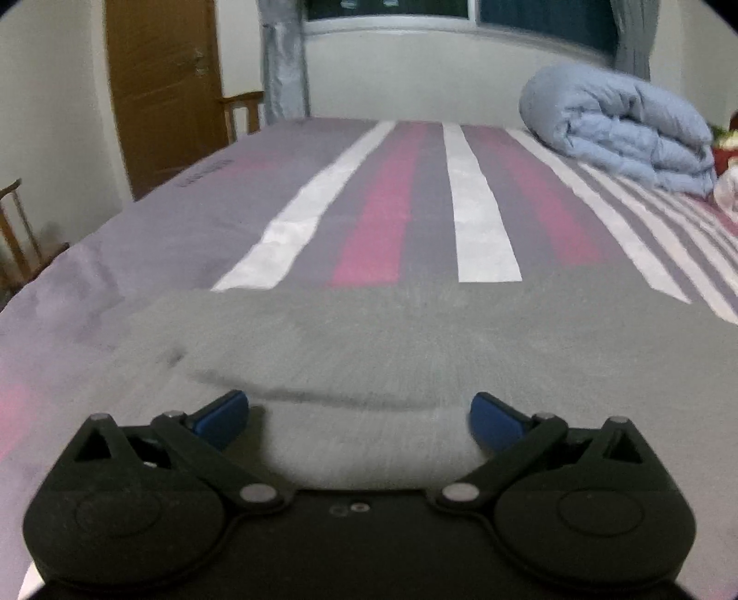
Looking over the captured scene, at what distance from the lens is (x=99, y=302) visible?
0.26 m

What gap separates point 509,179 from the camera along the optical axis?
0.47m

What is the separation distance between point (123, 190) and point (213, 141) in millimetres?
765

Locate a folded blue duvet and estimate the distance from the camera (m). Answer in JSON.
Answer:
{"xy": [618, 129], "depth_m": 0.547}

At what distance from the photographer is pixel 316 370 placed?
17.5cm

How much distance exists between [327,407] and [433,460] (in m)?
0.06

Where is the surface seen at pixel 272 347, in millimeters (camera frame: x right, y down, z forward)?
(-47, 18, 178)

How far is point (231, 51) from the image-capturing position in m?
1.22

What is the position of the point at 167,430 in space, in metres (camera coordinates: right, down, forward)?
(-0.053, 0.032, 0.080)

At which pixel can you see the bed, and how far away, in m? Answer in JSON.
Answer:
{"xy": [378, 208], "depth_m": 0.380}

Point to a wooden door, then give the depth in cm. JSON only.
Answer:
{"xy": [161, 88], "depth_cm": 131.3}

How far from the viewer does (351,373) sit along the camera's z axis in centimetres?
17.7

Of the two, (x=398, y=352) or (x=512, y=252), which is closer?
(x=398, y=352)

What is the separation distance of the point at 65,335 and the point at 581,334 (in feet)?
1.37

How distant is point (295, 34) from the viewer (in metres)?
1.13

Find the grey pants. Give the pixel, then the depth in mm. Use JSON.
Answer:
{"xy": [392, 337], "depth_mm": 199}

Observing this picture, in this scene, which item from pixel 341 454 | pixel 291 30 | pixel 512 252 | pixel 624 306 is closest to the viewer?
pixel 341 454

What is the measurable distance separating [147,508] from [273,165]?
2.014 ft

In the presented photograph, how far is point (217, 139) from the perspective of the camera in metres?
1.50

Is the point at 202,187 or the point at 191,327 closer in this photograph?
the point at 191,327

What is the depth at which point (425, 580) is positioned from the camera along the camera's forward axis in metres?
0.04
